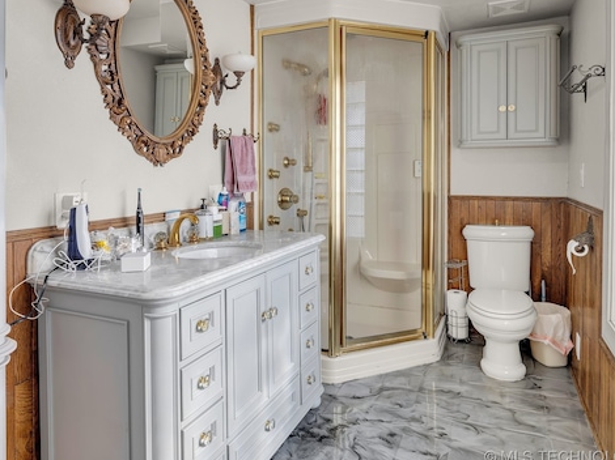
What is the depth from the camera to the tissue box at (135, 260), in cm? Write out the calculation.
Edge pixels: (119, 262), (151, 261)
True size across the line of sight ≈ 10.5 cm
Size in pixels = √((151 − 119)² + (262 − 261)²) = 32 px
Focal length ≈ 450 px
Depth = focal length × true size ÷ size in pixels = 450 × 10.5 ÷ 32 = 147.7 cm
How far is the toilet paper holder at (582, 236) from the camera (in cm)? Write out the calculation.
Edge pixels: (590, 215), (590, 249)
True size across the line of sight ≈ 16.7 cm
Size in pixels = 249 − 215 = 34 px
Depth = focal length × true size ÷ size in pixels = 450 × 16.7 ÷ 34 = 221.0 cm
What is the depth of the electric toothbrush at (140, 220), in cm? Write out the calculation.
Edge pixels: (139, 187), (141, 245)
True size across the line of sight ≈ 23.3 cm
Size in pixels = √((141 − 139)² + (245 − 187)²) = 58 px
Depth = focal length × true size ÷ size in pixels = 450 × 23.3 ÷ 58 = 180.8 cm
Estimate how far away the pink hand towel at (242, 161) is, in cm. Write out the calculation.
Edge pixels: (240, 135), (240, 193)
True size across the line of sight ≈ 33.4 cm
Size in pixels = 193 − 135 = 58 px
Depth = focal length × true size ÷ size in pixels = 450 × 33.4 ÷ 58 = 259.1 cm
